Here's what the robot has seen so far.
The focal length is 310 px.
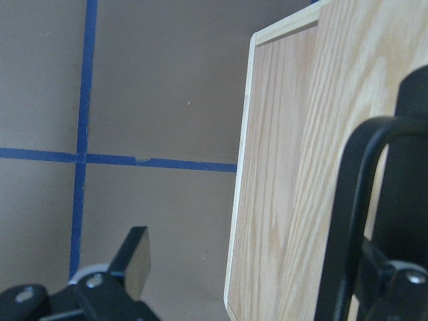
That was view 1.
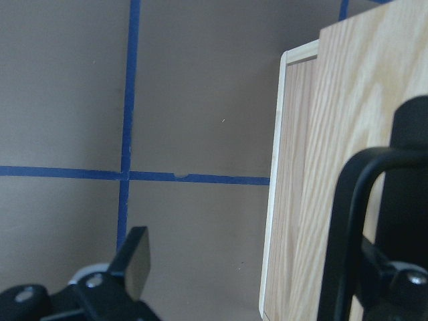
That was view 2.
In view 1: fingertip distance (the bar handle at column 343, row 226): 52 mm
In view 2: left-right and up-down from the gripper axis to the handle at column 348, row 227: Right: 41 mm, up: 18 mm
